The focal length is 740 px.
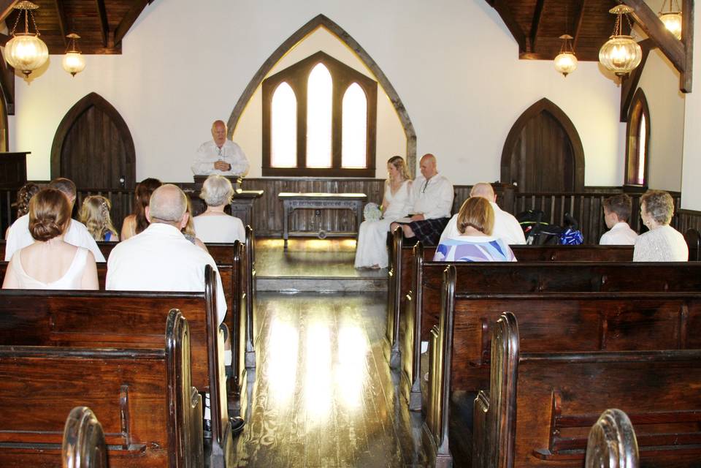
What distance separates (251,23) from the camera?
32.1ft

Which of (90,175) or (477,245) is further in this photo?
(90,175)

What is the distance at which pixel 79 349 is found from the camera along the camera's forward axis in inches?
84.0

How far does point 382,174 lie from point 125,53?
4863 millimetres

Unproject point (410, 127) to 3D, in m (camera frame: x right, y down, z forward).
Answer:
(0.81, -1.44, 10.07)

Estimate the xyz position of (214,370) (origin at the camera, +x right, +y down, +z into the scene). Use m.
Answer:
(-0.60, 0.60, 3.29)

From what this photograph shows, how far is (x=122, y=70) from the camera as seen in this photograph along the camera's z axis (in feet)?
32.7

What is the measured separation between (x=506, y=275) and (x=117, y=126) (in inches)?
292

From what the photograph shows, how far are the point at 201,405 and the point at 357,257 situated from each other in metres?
6.08

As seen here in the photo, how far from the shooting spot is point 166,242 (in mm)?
3279

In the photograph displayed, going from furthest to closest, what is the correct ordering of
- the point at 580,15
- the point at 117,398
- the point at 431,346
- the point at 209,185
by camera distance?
the point at 580,15 > the point at 209,185 > the point at 431,346 > the point at 117,398

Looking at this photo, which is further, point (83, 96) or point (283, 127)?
point (283, 127)

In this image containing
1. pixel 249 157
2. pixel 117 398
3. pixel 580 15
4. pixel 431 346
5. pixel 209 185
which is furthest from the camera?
pixel 249 157

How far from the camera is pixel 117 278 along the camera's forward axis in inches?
130

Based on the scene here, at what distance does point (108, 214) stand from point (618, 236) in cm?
359

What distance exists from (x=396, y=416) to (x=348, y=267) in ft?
15.3

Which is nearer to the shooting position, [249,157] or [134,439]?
[134,439]

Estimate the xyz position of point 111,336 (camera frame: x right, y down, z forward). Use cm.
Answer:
(-100, 43, 311)

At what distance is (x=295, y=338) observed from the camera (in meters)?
5.88

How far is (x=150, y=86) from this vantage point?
9984mm

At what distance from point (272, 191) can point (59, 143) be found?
11.6 feet

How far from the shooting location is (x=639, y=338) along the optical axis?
10.9 feet

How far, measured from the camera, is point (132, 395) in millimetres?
2189
